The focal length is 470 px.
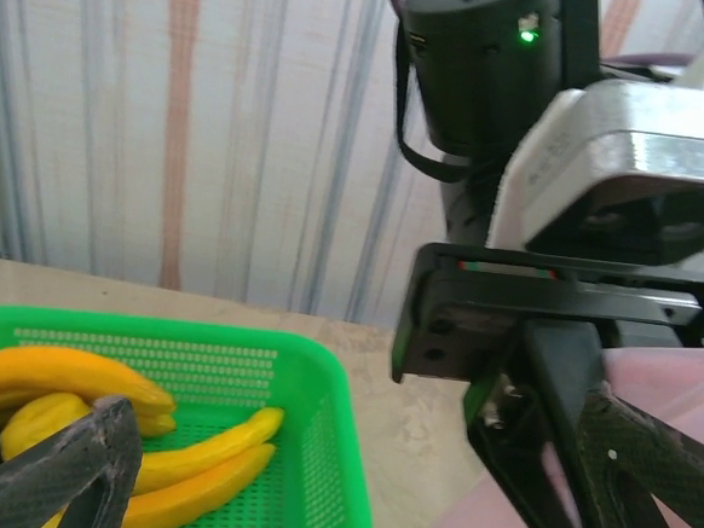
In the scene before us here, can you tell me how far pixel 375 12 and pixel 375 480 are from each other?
0.535 metres

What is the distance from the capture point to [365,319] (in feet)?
2.570

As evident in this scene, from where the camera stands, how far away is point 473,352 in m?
0.145

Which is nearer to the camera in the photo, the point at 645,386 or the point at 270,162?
the point at 645,386

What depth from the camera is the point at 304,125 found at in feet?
2.078

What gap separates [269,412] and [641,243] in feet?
1.381

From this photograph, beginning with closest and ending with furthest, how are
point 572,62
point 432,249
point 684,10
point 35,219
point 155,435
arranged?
point 432,249 < point 572,62 < point 155,435 < point 684,10 < point 35,219

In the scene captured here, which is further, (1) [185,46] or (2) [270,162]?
(2) [270,162]

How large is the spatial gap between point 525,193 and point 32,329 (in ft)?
1.547

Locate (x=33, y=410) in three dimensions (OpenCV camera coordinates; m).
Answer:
(-0.254, 0.117, 0.373)

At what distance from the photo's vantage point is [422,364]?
0.504ft

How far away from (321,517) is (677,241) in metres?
0.349

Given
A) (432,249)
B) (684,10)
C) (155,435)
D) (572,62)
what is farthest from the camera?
(684,10)

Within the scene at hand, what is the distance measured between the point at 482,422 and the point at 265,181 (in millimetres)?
569

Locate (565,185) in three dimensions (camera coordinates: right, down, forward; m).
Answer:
(0.049, -0.018, 0.108)

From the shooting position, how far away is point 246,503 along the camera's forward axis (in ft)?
1.382

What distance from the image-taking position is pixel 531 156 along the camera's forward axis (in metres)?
0.124

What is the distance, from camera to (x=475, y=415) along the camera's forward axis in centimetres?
15.4

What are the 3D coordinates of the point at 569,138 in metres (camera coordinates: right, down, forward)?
(0.049, -0.029, 0.106)

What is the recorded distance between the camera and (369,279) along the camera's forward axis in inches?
29.42

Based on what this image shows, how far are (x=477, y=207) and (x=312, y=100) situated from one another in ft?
1.570

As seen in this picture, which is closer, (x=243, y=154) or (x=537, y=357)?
(x=537, y=357)

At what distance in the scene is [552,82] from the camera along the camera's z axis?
0.572ft
